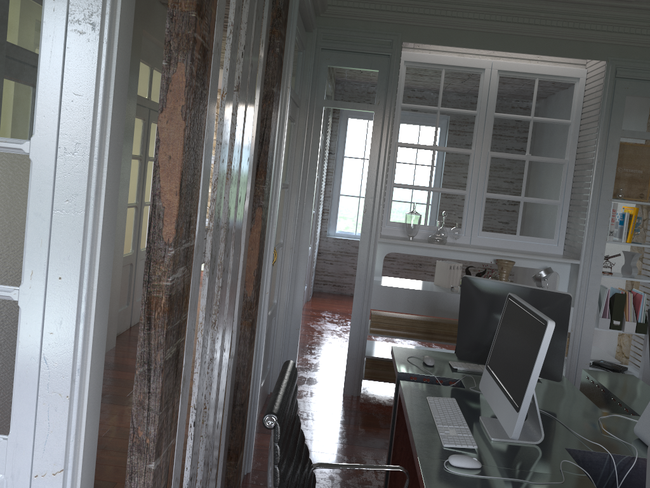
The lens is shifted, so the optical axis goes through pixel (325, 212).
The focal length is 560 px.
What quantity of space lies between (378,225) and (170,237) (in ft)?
9.70

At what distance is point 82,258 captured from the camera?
1622 mm

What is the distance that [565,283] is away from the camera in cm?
433

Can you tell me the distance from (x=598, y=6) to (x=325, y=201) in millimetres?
4674

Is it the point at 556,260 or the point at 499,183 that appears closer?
the point at 556,260

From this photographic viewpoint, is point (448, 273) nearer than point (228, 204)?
No

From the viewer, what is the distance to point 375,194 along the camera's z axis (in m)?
4.17

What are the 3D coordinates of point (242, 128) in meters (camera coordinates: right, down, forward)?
(-0.32, -0.32, 2.15)

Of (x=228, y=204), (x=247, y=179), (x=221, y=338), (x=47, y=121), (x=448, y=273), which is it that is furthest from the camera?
(x=448, y=273)

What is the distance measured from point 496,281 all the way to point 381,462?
1.40 m

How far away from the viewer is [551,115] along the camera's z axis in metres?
4.43

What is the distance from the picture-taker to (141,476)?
4.46ft

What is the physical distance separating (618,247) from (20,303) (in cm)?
491

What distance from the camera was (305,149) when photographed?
4.17m

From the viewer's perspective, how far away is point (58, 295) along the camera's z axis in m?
1.62

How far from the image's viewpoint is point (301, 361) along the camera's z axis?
4917 mm

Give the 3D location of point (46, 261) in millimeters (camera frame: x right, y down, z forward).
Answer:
(-807, 142, 1629)

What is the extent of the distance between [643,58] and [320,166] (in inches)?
154

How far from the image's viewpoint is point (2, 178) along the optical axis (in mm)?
1639

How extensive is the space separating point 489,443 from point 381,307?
224cm

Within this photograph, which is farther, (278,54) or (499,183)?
(499,183)

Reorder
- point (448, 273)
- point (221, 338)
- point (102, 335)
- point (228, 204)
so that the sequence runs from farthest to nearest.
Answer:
point (448, 273) > point (221, 338) > point (228, 204) > point (102, 335)

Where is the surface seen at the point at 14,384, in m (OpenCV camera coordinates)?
(-0.92, 0.51, 1.66)
